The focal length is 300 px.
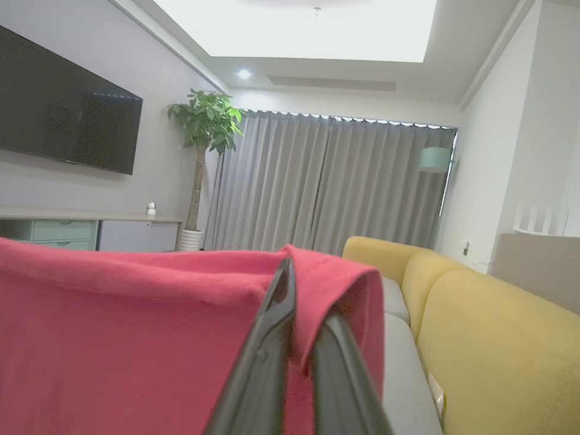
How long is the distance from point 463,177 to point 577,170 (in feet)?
4.123

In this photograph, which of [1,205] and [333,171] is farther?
[333,171]

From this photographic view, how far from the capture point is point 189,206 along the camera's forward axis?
386.9cm

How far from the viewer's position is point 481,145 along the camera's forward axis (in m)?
2.324

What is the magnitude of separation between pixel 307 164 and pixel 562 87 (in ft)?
8.947

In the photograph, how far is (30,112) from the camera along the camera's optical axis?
2034 mm

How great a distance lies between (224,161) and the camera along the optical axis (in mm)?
4352

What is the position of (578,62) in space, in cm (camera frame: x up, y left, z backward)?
(82.5, -152.5, -152.6)

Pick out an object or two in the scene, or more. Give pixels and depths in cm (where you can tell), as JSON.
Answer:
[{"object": "potted plant", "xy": [203, 120], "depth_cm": 336.1}, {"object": "yellow sofa", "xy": [515, 338], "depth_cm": 58.5}, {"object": "red garment", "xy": [92, 327]}, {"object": "wall television", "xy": [49, 109], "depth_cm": 214.6}]

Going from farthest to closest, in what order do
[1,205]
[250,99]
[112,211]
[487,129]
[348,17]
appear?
[250,99], [112,211], [348,17], [487,129], [1,205]

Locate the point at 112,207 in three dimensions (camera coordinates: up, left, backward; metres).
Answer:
(0.091, 1.667, -2.838)

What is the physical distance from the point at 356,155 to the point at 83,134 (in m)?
2.842

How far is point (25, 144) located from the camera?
2030mm

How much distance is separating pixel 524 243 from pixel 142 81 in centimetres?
330.4

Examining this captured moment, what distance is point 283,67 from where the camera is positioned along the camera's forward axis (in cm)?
362.4

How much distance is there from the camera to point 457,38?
8.101 feet

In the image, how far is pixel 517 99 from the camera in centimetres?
170.6

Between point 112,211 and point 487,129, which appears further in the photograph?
point 112,211
